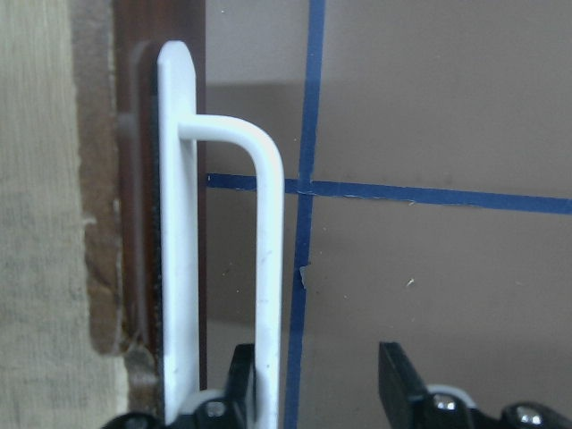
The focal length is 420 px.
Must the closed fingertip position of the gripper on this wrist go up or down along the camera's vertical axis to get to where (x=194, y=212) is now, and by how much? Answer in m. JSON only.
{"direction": "up", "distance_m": 0.059}

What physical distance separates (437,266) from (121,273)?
0.656ft

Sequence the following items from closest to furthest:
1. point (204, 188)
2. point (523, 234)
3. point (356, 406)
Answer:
point (204, 188)
point (523, 234)
point (356, 406)

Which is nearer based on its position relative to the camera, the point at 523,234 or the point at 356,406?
the point at 523,234

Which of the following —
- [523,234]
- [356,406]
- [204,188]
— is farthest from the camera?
[356,406]

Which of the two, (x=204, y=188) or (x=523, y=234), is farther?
(x=523, y=234)

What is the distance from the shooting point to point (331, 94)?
263 millimetres

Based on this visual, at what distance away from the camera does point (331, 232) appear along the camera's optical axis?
27.6cm

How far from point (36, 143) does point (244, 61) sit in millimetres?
158

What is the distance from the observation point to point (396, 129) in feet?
0.855

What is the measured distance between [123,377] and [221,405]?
0.190 ft

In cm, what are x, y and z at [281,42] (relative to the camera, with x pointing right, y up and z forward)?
(-0.4, 11.0, 26.3)

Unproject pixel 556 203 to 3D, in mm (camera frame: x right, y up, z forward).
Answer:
(165, 8, 253)

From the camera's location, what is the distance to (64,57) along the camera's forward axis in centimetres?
12.9

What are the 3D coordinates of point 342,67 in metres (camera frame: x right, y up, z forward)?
(0.035, 0.093, 0.260)

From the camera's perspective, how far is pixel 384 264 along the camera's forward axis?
0.273 metres

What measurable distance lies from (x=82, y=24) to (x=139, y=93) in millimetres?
25

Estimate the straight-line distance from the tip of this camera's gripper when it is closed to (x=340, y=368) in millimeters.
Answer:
139

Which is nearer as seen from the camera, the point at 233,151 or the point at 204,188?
the point at 204,188

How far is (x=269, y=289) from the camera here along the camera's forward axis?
148 millimetres

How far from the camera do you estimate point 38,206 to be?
0.147 metres

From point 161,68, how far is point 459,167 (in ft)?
0.633

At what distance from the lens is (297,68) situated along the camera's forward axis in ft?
0.867

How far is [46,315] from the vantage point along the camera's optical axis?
0.516ft

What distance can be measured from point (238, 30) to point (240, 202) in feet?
0.363

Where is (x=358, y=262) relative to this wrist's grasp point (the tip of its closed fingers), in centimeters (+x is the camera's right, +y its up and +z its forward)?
(3.5, 2.7, 11.5)

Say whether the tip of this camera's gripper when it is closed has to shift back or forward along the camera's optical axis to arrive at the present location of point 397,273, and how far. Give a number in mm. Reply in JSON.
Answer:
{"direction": "forward", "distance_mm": 113}
